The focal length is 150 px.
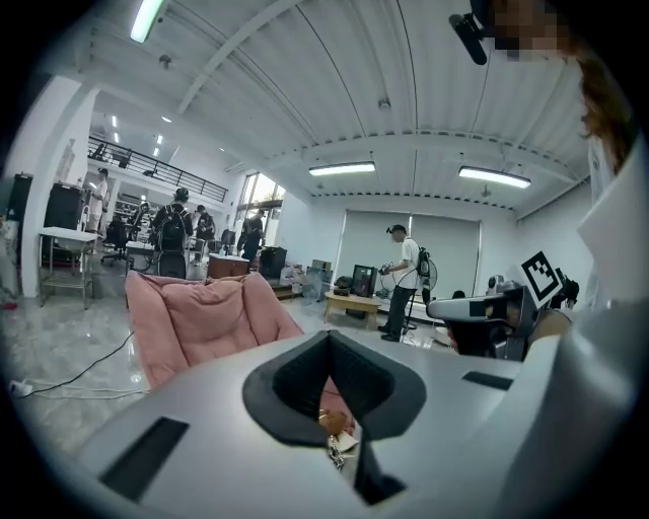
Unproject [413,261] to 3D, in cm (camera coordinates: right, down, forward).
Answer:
(119.7, 3.4, 192.4)

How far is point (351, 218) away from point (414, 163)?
2.051 meters

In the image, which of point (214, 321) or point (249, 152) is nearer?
point (214, 321)

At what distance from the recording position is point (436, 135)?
1.375 metres

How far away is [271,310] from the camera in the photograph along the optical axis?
679 millimetres

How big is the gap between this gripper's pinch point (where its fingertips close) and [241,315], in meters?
0.655

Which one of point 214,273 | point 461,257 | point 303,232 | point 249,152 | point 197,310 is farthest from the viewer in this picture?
point 303,232

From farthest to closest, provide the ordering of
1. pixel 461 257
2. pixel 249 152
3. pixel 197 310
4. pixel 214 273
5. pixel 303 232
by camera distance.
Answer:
pixel 303 232
pixel 461 257
pixel 249 152
pixel 214 273
pixel 197 310

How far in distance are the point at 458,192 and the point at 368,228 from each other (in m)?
2.193

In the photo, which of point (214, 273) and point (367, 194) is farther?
point (367, 194)

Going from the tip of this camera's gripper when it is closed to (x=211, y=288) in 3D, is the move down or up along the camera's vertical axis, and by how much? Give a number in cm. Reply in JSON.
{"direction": "down", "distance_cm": 6.2}

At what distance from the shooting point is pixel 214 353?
0.419 meters

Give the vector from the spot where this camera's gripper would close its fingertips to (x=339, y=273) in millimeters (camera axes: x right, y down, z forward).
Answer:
(342, 324, 3789)

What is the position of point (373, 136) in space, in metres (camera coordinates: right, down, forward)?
(0.670, -1.709, 1.747)

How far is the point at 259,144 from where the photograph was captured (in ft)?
7.299

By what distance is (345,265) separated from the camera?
386.6 cm

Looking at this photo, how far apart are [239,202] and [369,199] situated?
178.24 inches

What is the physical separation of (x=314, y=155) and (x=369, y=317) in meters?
3.079

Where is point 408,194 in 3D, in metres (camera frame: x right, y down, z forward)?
(1.899, -1.487, 3.122)

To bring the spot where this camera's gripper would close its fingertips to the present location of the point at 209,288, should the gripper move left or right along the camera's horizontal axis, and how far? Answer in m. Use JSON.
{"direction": "left", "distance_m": 0.451}

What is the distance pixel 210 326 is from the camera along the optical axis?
0.443 meters

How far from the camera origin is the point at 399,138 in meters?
1.612

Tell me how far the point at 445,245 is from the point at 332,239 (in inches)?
108.31

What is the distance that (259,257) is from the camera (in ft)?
13.264

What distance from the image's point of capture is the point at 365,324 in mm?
2451

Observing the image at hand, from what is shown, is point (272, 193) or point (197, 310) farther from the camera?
point (272, 193)

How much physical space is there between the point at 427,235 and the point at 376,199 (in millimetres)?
1485
